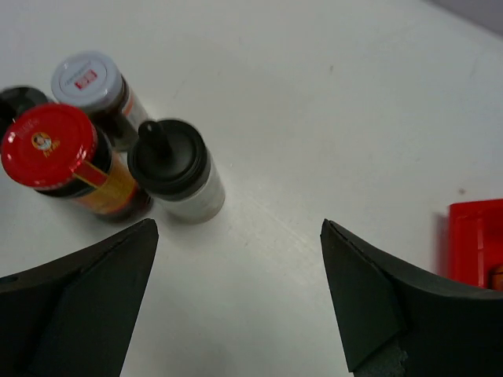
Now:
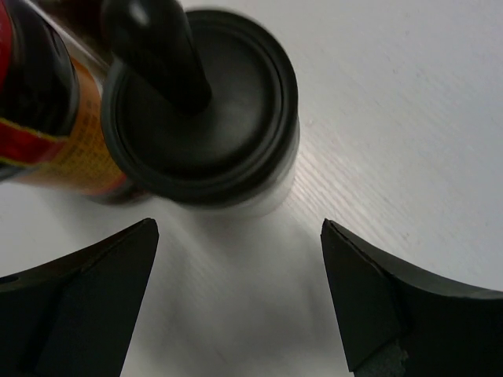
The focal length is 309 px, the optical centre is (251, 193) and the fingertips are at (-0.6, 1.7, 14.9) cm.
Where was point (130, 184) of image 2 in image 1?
[129, 207]
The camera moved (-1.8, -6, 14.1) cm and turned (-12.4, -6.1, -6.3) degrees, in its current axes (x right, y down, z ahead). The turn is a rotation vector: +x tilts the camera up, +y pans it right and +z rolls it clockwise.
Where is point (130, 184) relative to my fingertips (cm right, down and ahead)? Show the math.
Same point in image 1: (129, 207)
Lens distortion: small
With the camera's turn undone = (129, 207) rotated by (12.4, 6.1, 6.3) degrees = (167, 129)
Disparity in y = 129 − 184 = -55 px
Pixels from centre = 129 − 193 = -64 px
Depth = (focal length × move down − pixels from centre × move ahead) / disparity = (309 × (-6) − (-64) × 14.1) / (-55) = (-1854 − (-902.4)) / (-55) = -951.6 / (-55) = 17.3 cm
Right of the camera = (x − centre x) × depth / focal length = (130 − 251) × 17.3 / 309 = -6.8 cm
Down from the camera = (y − centre y) × depth / focal length = (184 − 193) × 17.3 / 309 = -0.5 cm
From the fingertips = (right, down, depth) − fingertips = (-6.8, -0.5, 17.3) − (-0.6, 1.7, 14.9) = (-6.2, -2.2, 2.4) cm
Would the fingertips close on that exact spot? no
